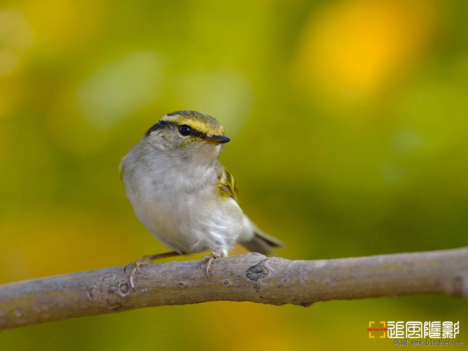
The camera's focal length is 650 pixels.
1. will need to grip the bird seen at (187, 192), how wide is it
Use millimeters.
Best guess: 35 millimeters.
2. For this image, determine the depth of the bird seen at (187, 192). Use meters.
Maybe 0.223 meters.
